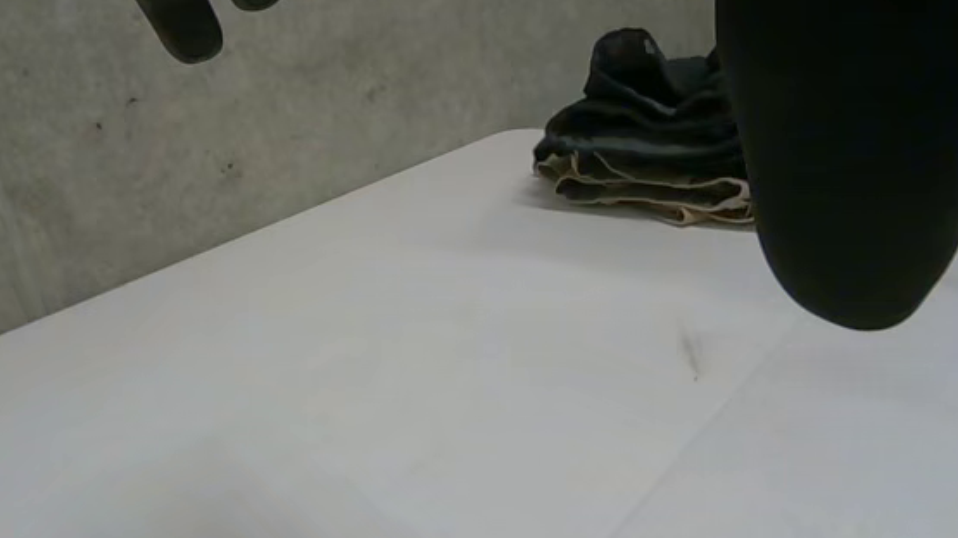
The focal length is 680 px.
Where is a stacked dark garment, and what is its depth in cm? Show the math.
Pixel: (646, 102)
Opposite edges: (639, 206), (669, 59)
Apparent size = √((669 - 639)² + (206 - 59)²) = 150 px
Physical size ≈ 13.4 cm
Depth = focal length · physical size / apparent size = 680 · 13.4 / 150 = 60.7 cm
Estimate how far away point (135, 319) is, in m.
0.575
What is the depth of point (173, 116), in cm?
67.2
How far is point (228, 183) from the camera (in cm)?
72.4
